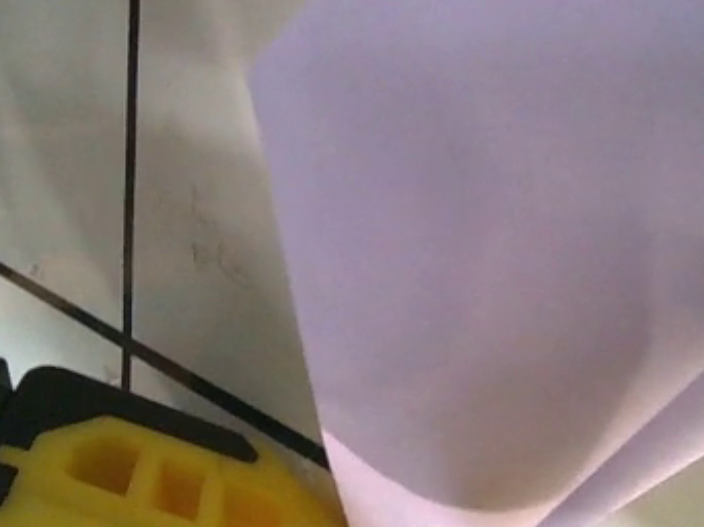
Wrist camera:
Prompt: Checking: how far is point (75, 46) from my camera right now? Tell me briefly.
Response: 0.19 metres from the camera.

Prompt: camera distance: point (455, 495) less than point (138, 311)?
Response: yes

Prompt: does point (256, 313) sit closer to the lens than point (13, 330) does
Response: yes

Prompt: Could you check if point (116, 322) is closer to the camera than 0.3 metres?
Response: yes

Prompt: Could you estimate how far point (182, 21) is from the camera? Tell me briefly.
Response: It's about 0.16 metres away.

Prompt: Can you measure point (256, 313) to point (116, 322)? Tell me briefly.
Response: It comes to 0.05 metres.

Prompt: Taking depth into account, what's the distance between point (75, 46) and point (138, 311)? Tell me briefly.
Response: Looks like 0.06 metres.

